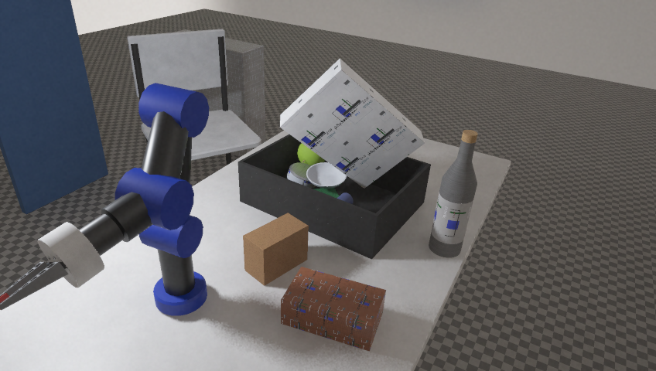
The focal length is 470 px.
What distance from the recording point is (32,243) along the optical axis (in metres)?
2.11

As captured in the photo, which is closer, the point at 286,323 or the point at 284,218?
the point at 286,323

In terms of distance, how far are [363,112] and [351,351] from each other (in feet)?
1.77

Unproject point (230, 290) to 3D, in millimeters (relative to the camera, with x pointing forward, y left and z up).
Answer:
(972, 200, -216)

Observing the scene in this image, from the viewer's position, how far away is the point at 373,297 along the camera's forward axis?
88.3 centimetres

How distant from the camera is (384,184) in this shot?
1.34 meters

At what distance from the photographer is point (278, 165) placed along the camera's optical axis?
1346mm

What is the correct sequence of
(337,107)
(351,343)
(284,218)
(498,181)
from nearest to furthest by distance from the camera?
(351,343) < (284,218) < (337,107) < (498,181)

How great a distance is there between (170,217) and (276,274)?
36.9 cm

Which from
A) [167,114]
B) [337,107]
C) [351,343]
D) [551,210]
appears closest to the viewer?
[167,114]

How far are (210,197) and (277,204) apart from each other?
210mm

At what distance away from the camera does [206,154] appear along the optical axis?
1966 mm

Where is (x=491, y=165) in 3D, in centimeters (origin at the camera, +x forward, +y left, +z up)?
(150.8, -52.2, 6.3)

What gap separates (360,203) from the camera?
1273 millimetres

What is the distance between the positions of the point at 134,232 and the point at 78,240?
0.08 m

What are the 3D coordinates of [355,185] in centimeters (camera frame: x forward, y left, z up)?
(135.2, -7.9, -0.1)

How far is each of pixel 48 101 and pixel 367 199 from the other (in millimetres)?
1758

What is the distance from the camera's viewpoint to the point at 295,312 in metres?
0.87

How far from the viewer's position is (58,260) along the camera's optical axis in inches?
23.48

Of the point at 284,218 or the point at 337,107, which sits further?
the point at 337,107

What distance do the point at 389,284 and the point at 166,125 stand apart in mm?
561

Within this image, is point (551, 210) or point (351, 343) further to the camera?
point (551, 210)

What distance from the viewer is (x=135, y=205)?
66.0cm
